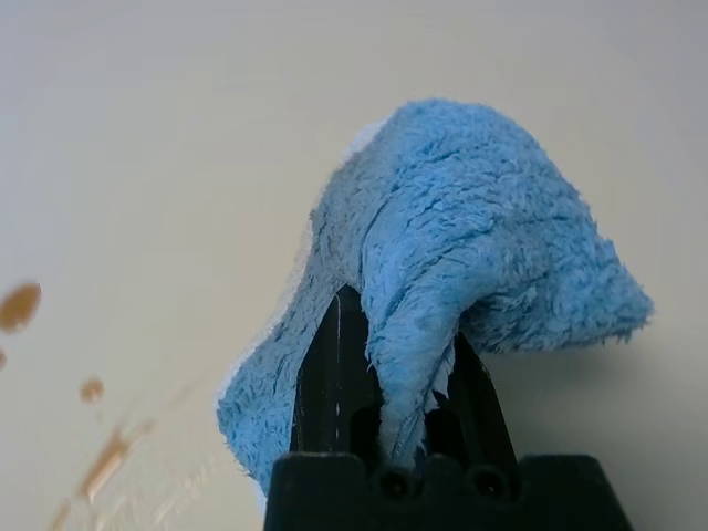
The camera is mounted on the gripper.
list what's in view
blue cloth, black gripper, pale surface, brown spots and smears
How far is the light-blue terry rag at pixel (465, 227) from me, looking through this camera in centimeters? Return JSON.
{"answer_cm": 9.1}
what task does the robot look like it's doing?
It looks like it's wiping brown stains off a pale surface with a cloth.
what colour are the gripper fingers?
The gripper fingers are black.
